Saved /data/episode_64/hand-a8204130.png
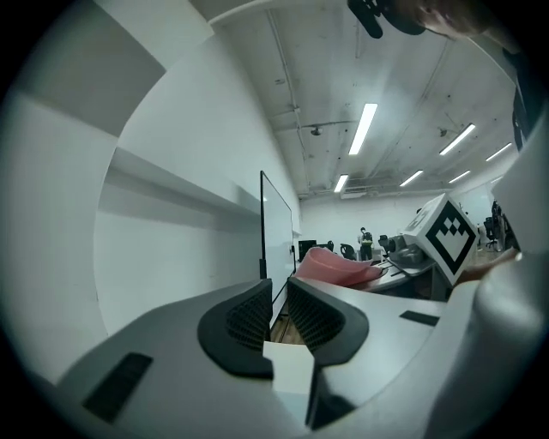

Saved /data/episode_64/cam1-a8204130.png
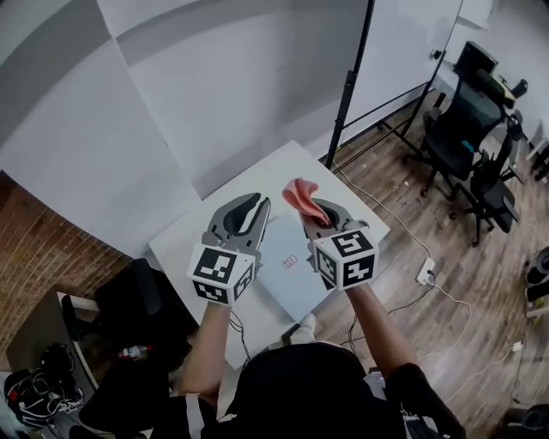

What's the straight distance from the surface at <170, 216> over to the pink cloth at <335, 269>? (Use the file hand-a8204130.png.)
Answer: 0.636 meters
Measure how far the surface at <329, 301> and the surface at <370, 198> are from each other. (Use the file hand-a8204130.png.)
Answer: 6.353 meters
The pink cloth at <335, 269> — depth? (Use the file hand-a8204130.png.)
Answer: 0.115 meters
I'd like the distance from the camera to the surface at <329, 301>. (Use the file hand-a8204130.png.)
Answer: 0.067 meters
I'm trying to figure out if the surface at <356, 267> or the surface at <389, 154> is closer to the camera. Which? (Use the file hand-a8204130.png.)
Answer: The surface at <356, 267>
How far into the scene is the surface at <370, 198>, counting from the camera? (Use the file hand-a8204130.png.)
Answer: 4.891 meters
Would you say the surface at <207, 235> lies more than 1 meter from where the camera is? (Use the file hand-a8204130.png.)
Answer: No
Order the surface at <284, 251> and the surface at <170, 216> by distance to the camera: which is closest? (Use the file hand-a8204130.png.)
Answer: The surface at <170, 216>
